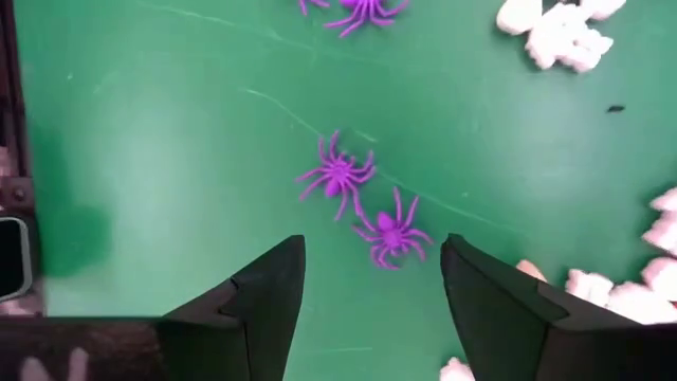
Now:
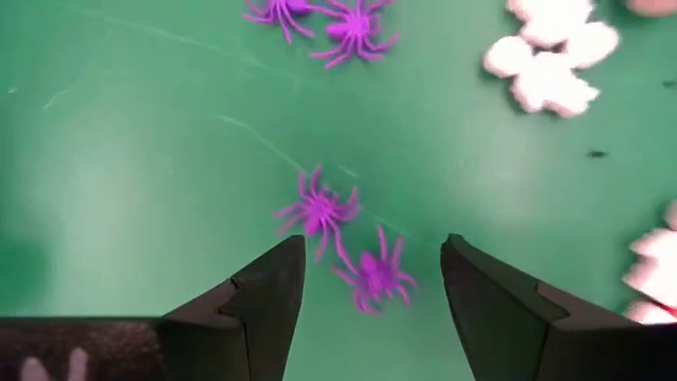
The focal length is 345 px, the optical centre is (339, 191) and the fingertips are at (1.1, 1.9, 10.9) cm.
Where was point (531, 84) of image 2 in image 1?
[543, 40]
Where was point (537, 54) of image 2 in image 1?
[551, 7]
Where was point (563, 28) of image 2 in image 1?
out of view
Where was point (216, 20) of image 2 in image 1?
out of view
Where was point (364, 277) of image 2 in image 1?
[381, 235]
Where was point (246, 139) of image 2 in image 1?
[271, 110]
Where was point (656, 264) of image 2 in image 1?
[675, 218]
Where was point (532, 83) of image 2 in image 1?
[544, 39]
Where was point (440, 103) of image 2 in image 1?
[453, 64]
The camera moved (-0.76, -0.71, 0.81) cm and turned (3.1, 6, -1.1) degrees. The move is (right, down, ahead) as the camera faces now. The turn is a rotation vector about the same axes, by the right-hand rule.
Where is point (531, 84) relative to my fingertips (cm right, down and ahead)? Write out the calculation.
In image 1: (543, 40)
Lens distortion: small
With the camera's turn undone = (543, 40) rotated by (-3.1, -6, 1.1) degrees = (496, 72)
Shift in x = 496 - 531 = -35 px
Pixels from centre = 496 - 339 = 157 px
Depth = (focal length · move right - pixels from centre · move ahead) / shift = (345 · (-0.76) - 157 · 0.81) / (-35) = (-262.2 - 127.17) / (-35) = -389.37 / (-35) = 11.1 cm
Right of the camera = (x - centre x) · depth / focal length = (531 - 339) · 11.1 / 345 = 6.2 cm
Down from the camera = (y - centre y) · depth / focal length = (84 - 191) · 11.1 / 345 = -3.4 cm
From the fingertips = (right, down, depth) - fingertips = (6.2, -3.4, 11.1) - (1.1, 1.9, 10.9) = (5.1, -5.3, 0.2) cm
Between the fingers? no
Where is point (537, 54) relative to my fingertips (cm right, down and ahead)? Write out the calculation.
In image 1: (551, 7)
Lens distortion: small
With the camera's turn undone = (551, 7) rotated by (-3.1, -6, 1.1) degrees = (502, 43)
Shift in x = 502 - 537 = -35 px
Pixels from centre = 502 - 339 = 163 px
Depth = (focal length · move right - pixels from centre · move ahead) / shift = (345 · (-0.76) - 163 · 0.81) / (-35) = (-262.2 - 132.03) / (-35) = -394.23 / (-35) = 11.3 cm
Right of the camera ≈ 6.6 cm
Down from the camera ≈ -4.6 cm
From the fingertips = (right, down, depth) - fingertips = (6.6, -4.6, 11.3) - (1.1, 1.9, 10.9) = (5.5, -6.5, 0.4) cm
Between the fingers? no
